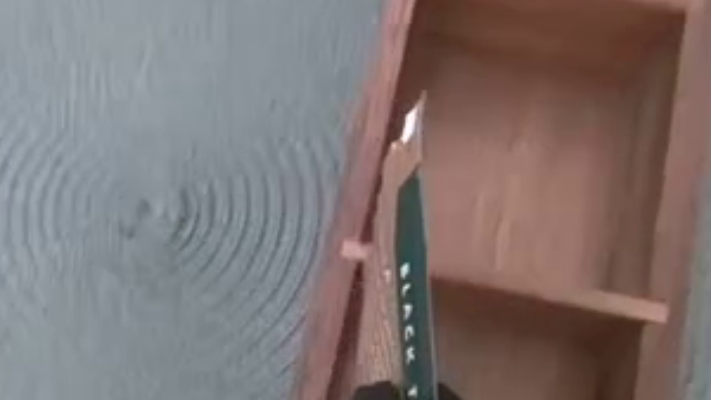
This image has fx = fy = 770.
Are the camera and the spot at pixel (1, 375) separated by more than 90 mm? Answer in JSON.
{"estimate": true}
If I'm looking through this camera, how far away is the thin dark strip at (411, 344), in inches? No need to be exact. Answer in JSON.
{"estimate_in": 4}
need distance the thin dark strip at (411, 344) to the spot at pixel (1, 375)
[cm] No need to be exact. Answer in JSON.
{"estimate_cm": 17}
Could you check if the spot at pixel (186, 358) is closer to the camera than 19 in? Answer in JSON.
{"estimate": true}
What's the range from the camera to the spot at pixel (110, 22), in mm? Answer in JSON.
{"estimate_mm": 255}
